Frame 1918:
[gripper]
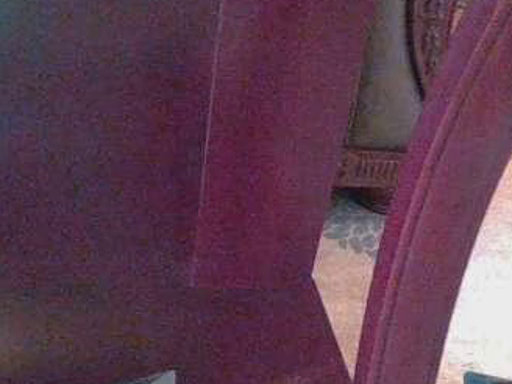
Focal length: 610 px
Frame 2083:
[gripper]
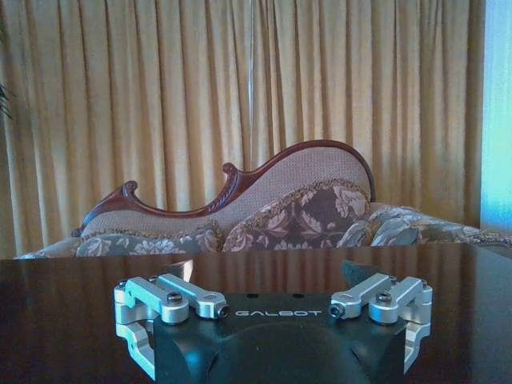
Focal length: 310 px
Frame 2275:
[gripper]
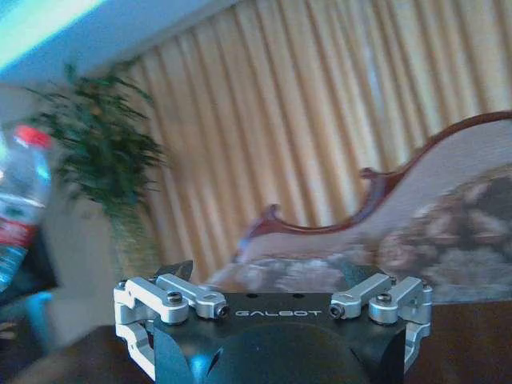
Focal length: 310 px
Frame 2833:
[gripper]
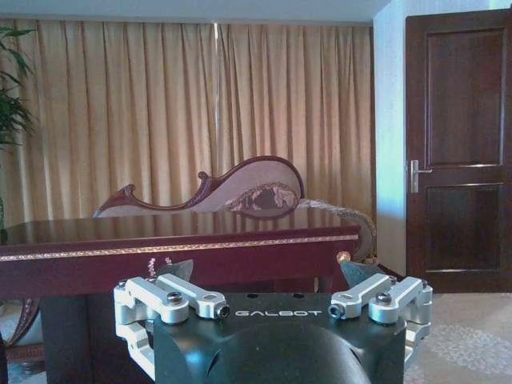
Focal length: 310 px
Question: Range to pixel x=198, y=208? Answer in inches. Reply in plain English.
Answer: The camera is 96.5 in from pixel x=198, y=208.

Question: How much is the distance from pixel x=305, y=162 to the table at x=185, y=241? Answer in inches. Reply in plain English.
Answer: Estimated: 94.2 in.

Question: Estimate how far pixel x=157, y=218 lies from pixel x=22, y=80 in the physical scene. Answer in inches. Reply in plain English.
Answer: About 99.1 in.

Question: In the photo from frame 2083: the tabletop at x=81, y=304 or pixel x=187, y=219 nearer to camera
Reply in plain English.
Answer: The tabletop at x=81, y=304 sits closer.

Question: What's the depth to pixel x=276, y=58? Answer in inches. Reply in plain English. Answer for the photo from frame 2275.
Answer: Approximately 87.6 in.

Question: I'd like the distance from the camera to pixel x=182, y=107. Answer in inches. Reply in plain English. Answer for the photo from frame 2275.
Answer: About 101.2 in from the camera.

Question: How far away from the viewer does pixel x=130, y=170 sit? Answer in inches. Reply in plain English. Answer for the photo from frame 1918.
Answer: Maybe 31.4 in.

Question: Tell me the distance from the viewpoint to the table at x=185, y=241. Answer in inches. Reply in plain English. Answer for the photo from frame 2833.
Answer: Maybe 35.0 in.

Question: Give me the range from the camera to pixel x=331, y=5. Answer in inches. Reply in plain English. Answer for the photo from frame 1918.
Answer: Roughly 29.6 in.

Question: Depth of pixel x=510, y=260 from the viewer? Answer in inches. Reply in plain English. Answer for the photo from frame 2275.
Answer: Close to 44.5 in.

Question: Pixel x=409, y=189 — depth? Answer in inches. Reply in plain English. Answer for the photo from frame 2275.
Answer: I'd say 59.6 in.

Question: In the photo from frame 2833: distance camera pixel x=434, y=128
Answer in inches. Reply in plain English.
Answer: The camera is 87.7 in from pixel x=434, y=128.

